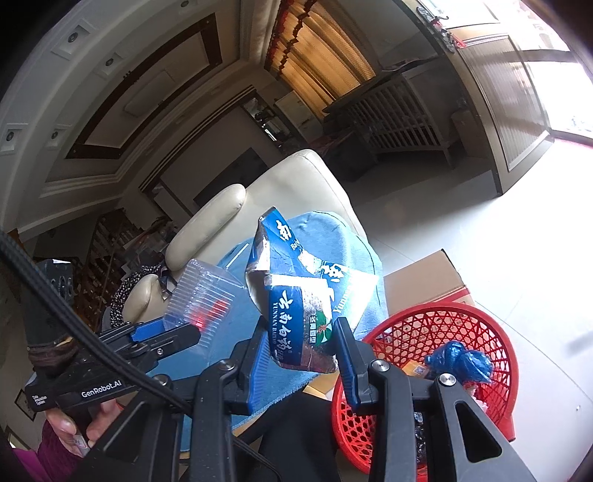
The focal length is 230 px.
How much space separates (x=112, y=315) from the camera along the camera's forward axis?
3.150ft

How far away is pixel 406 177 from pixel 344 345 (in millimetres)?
2125

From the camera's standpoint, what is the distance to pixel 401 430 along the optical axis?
0.148 ft

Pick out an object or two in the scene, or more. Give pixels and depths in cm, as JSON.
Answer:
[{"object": "cardboard box", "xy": [426, 282], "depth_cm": 46.0}, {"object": "crumpled blue plastic bag", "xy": [460, 362], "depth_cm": 22.0}]

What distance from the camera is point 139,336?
174 mm

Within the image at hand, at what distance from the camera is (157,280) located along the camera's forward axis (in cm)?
109.0

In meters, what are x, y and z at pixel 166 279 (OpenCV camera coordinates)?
(-0.689, 0.093, 1.027)

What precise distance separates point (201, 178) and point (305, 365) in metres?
5.178

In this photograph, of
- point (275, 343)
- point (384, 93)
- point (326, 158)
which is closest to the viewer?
point (275, 343)

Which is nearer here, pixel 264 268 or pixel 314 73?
pixel 264 268

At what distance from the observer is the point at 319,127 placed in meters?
4.157

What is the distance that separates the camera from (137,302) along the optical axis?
3.345 feet

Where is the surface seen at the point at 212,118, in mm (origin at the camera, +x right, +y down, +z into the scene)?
(-1870, -3042, 3882)

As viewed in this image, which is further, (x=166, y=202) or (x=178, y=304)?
(x=166, y=202)

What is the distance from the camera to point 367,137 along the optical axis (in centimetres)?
223.4

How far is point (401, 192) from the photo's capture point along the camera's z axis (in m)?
1.707

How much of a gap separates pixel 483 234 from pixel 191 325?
127.2 centimetres

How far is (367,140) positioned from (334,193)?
1.739m
